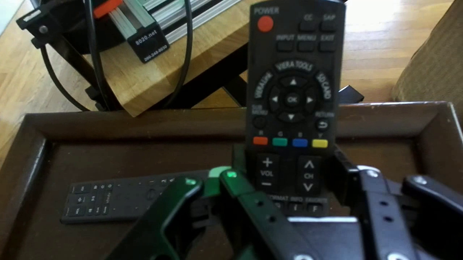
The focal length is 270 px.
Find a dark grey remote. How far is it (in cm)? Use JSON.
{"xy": [114, 199], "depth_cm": 28.5}
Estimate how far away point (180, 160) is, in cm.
31.7
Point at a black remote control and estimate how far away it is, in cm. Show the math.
Location: (296, 26)
Opposite edges: (247, 103), (336, 108)
Size in pixels = sqrt((336 - 247)^2 + (108 - 103)^2) = 89 px
True size: about 4.7 cm
Depth = focal length * true size / size in pixels = 270 * 4.7 / 89 = 14.3 cm
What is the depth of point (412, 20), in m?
1.229
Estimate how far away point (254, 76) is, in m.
0.140
